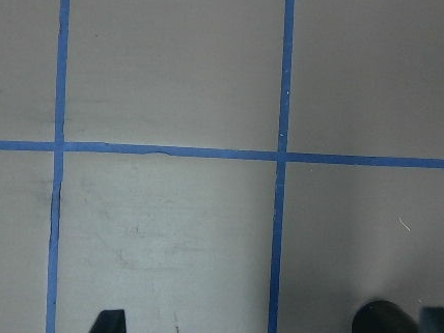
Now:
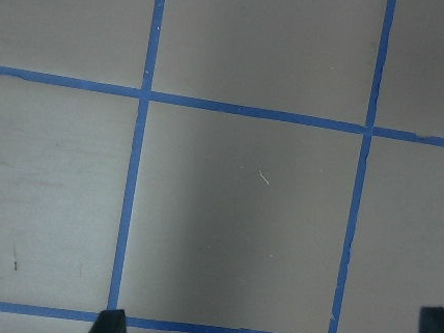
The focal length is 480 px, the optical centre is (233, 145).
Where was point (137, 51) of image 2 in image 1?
[270, 116]
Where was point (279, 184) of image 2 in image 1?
[420, 229]
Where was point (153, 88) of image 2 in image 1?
[288, 150]
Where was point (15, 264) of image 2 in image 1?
[176, 328]
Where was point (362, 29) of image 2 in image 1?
out of view
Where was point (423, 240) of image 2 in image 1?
out of view
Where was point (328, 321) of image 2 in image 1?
out of view
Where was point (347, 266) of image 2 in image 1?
out of view
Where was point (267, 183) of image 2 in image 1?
[408, 229]
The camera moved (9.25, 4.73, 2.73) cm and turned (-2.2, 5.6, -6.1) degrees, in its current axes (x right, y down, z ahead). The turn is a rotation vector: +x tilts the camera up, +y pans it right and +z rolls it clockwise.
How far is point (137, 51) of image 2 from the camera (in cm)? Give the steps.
Match in image 1: (270, 116)
Lens distortion: small
Without the rotation = (270, 116) rotated by (2.2, -5.6, 6.1) degrees = (227, 99)
Parallax in x = 227 - 137 = 90 px
Pixels from centre = 227 - 233 = -6 px
Depth = (focal length * move right - pixels from centre * move ahead) / parallax = (480 * 9.25 - (-6) * 2.73) / 90 = (4440 - (-16.38)) / 90 = 4456.38 / 90 = 49.5 cm
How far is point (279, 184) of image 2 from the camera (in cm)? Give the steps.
Match in image 1: (420, 229)
Lens distortion: small
Without the rotation = (420, 229) rotated by (2.2, -5.6, 6.1) degrees = (358, 224)
Parallax in x = 358 - 279 = 79 px
Pixels from centre = 358 - 233 = 125 px
Depth = (focal length * move right - pixels from centre * move ahead) / parallax = (480 * 9.25 - 125 * 2.73) / 79 = (4440 - 341.25) / 79 = 4098.75 / 79 = 51.9 cm
